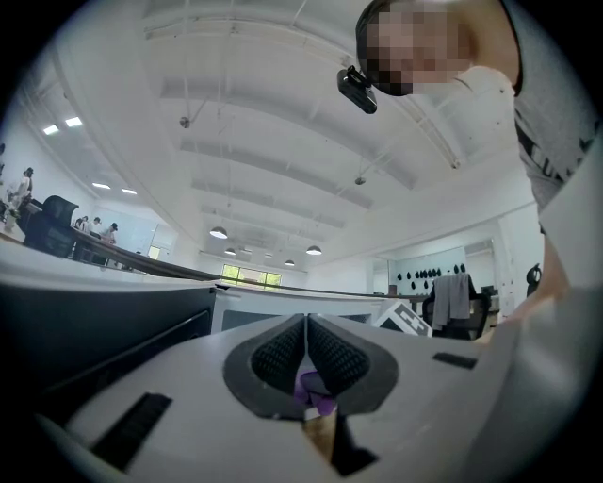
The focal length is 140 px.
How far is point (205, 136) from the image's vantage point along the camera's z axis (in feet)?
7.651

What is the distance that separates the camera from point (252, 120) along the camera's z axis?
6.824ft

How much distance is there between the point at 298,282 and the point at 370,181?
211.48 inches

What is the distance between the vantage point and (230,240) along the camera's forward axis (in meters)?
6.020

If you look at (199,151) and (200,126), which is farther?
(199,151)

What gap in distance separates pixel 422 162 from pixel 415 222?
1343mm

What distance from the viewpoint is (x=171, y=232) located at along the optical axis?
380.3 cm

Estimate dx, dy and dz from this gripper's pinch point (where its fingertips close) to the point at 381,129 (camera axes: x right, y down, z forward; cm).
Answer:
(135.3, -200.3, 181.1)

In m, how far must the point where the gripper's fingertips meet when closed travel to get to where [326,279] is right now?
6.031

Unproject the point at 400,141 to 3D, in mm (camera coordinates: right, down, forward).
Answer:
(1804, -1851, 1994)

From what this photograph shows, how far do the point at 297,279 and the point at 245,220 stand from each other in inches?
142.93

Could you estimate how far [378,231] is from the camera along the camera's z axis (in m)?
3.849

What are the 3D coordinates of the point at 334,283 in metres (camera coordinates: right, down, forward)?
(1.239, 1.650, 5.338)

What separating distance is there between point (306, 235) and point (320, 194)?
92.29 inches

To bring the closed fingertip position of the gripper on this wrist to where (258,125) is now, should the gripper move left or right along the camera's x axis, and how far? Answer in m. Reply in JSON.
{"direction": "left", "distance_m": 0.855}

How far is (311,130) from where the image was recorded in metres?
2.031

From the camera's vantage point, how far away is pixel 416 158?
86.67 inches

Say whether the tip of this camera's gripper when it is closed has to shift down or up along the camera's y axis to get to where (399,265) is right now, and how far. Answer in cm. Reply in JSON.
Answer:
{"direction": "down", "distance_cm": 86.6}

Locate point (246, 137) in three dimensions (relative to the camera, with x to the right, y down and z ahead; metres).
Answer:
(-1.178, -2.161, 2.453)

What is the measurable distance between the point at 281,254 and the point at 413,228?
209.98 inches

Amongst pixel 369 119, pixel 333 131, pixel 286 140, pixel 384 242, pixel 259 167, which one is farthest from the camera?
pixel 384 242

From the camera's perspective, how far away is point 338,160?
285.4 centimetres

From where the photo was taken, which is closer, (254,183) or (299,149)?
(299,149)

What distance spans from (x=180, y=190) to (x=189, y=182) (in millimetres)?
422

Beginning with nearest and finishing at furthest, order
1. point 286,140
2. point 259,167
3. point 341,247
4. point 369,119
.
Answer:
point 369,119
point 286,140
point 259,167
point 341,247

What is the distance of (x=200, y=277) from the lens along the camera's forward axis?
581 millimetres
